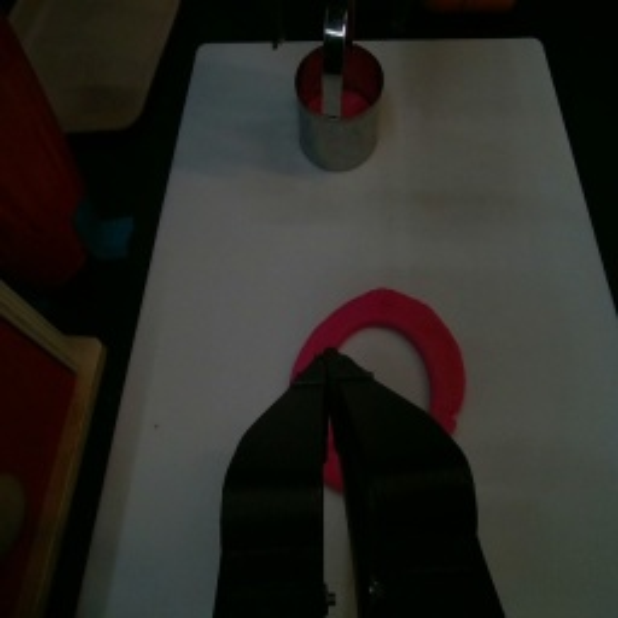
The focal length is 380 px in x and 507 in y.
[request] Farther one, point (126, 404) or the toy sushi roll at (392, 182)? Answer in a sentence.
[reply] This image doesn't seem to have a toy sushi roll in it.
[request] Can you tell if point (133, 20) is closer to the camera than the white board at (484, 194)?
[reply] no
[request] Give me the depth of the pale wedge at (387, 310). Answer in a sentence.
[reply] I can't answer that: there isn't a pale wedge in the photo.
